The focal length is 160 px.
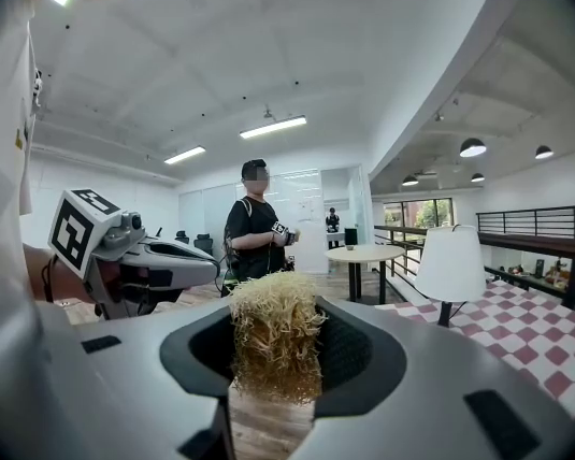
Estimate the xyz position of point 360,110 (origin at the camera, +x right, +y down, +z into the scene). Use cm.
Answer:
(162.5, -260.8, 287.8)

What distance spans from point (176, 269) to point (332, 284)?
312.1 centimetres

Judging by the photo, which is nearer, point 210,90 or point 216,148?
point 210,90

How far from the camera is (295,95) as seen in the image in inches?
102.83

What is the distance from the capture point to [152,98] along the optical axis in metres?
2.04

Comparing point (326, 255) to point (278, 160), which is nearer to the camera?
point (326, 255)

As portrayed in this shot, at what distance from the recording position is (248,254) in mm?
1133

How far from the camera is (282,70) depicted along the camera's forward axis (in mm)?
2046

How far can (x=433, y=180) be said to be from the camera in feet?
14.37

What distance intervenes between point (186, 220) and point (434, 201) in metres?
9.81

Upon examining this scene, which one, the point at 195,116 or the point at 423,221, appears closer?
the point at 195,116

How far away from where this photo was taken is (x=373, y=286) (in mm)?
2559

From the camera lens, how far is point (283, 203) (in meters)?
3.87

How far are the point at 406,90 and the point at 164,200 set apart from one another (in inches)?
234.92

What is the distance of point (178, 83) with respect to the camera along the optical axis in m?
1.93

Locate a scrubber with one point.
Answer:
(273, 343)

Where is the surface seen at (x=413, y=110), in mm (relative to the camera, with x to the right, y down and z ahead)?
(1281, -1185, 1154)

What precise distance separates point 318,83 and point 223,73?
172.7 centimetres
